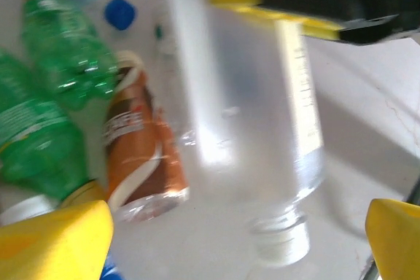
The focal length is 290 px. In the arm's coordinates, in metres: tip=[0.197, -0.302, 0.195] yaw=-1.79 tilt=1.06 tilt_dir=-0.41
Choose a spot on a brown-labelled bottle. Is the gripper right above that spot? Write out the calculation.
Brown-labelled bottle: pixel (138, 152)
Where the gripper would land: (170, 262)
Offset right in the picture ≈ -0.039 m
Offset up in the picture ≈ 0.068 m
Picture right, in the arm's axes = (cos(yaw), sin(yaw)) = (cos(-1.79), sin(-1.79)) = (-0.217, -0.976)
Picture up, in the arm's axes = (-sin(yaw), cos(yaw)) = (0.976, -0.217)
Move = offset right × picture right + offset up × picture up = -0.039 × (-0.217, -0.976) + 0.068 × (0.976, -0.217) = (0.075, 0.023) m
Target = tip + move = (0.197, -0.302) + (0.075, 0.023) = (0.272, -0.279) m
Distance to move = √(0.075² + 0.023²) = 0.078 m
Lined up (within 0.02 m)? 0.078 ≥ 0.02, so no
